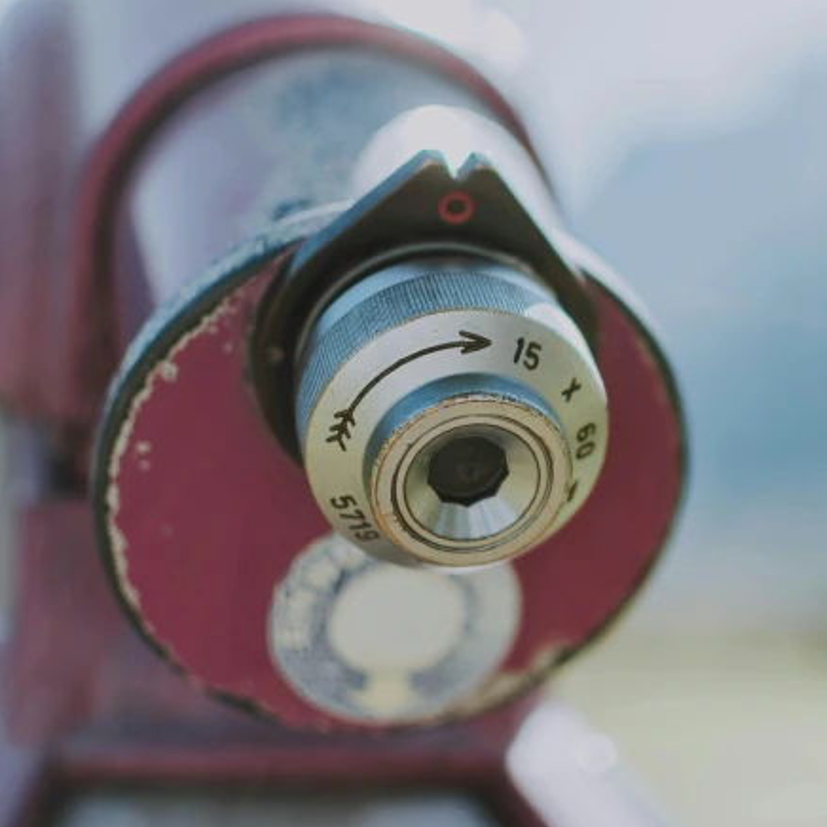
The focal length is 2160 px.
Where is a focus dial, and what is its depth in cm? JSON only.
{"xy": [448, 414], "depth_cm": 33.4}
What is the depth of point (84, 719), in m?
0.480
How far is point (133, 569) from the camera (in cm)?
39.7
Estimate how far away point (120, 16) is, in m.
0.461
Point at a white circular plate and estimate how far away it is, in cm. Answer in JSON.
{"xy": [387, 634], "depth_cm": 41.3}
